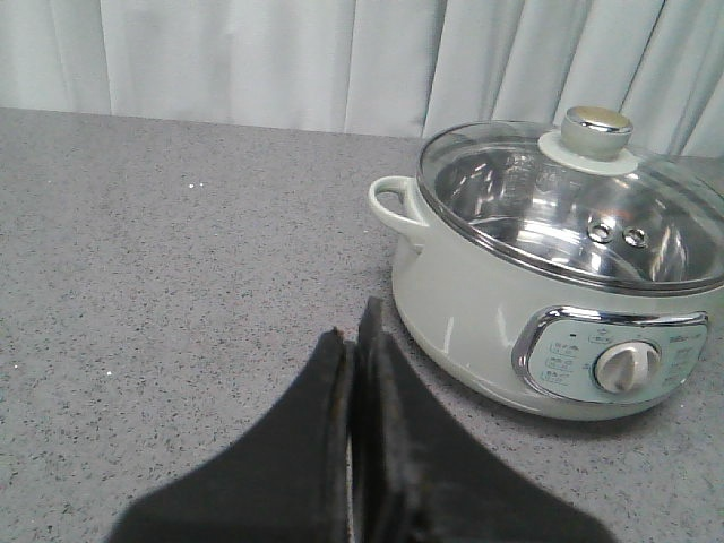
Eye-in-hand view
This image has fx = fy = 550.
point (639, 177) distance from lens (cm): 47.1
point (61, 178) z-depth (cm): 61.3
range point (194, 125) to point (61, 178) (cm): 20.4
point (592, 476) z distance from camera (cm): 37.3
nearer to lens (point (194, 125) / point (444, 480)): point (444, 480)
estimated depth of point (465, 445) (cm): 7.7
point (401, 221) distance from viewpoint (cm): 38.5
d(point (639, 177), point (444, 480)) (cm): 47.1
